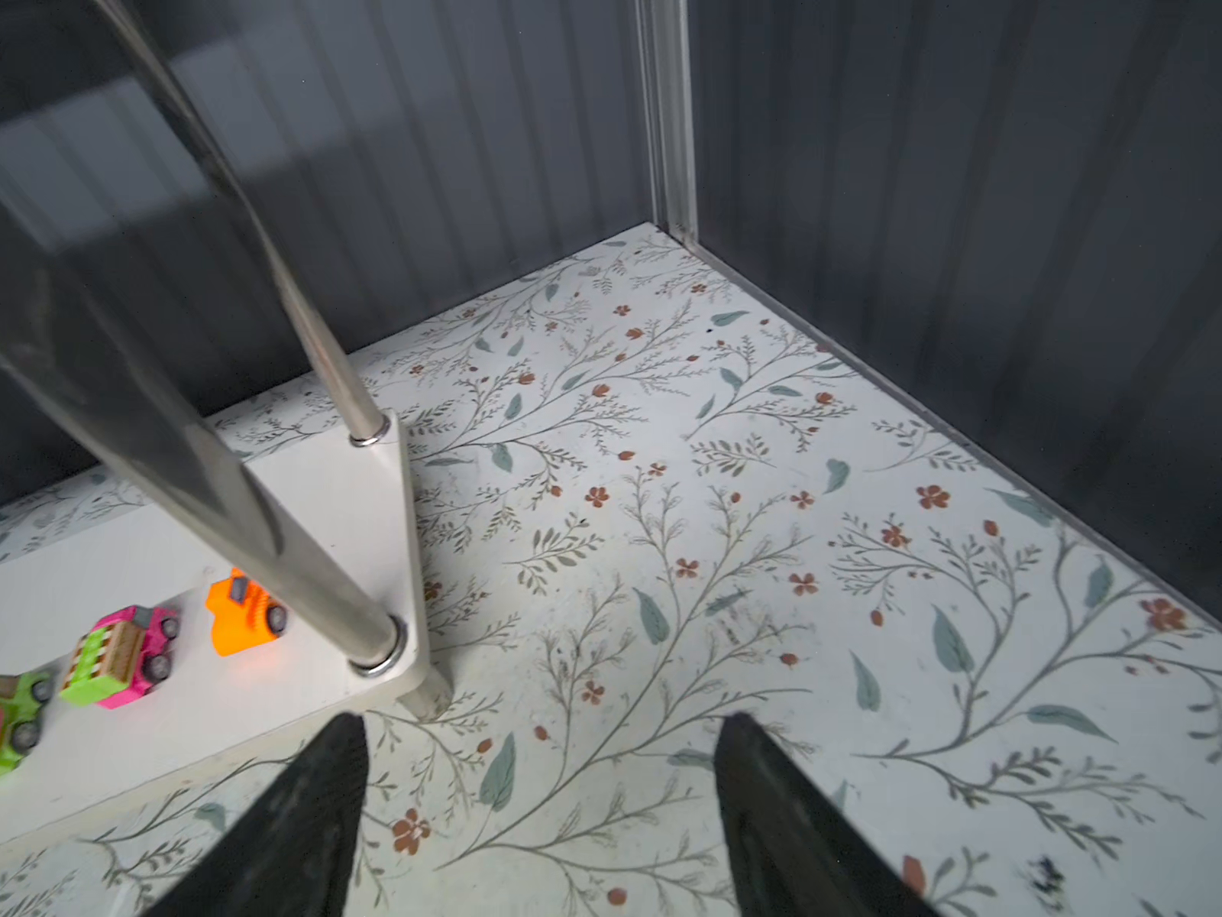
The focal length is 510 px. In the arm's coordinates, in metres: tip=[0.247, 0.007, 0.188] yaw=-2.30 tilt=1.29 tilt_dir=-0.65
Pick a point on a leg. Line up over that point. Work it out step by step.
Leg: pixel (279, 539)
Where the gripper would land: (645, 898)
Offset right in the picture ≈ -0.104 m
Offset up in the picture ≈ 0.082 m
Picture right, in the arm's axes = (cos(yaw), sin(yaw)) = (cos(-2.30), sin(-2.30)) = (-0.666, -0.746)
Picture up, in the arm's axes = (-sin(yaw), cos(yaw)) = (0.746, -0.666)
Move = offset right × picture right + offset up × picture up = -0.104 × (-0.666, -0.746) + 0.082 × (0.746, -0.666) = (0.130, 0.023) m
New position = tip + move = (0.247, 0.007) + (0.130, 0.023) = (0.377, 0.030) m
Length of the move = √(0.130² + 0.023²) = 0.132 m
Lined up before moving (within 0.02 m)? 0.132 ≥ 0.02, so no
